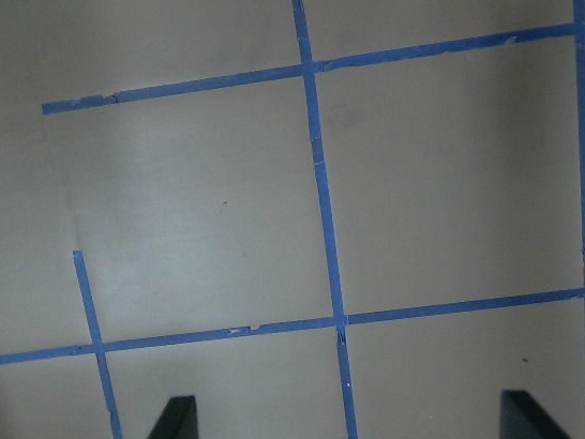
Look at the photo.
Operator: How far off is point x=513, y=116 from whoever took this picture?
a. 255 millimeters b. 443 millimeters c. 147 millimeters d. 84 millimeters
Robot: b. 443 millimeters
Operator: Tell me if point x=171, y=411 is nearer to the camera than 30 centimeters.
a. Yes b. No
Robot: a. Yes
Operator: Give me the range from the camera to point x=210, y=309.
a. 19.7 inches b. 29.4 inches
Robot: a. 19.7 inches
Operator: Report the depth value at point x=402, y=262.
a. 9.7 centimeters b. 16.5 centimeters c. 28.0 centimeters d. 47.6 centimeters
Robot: d. 47.6 centimeters
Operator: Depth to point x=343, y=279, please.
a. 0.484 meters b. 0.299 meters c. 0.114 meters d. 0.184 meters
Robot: a. 0.484 meters
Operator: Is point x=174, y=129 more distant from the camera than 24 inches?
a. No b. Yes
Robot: a. No
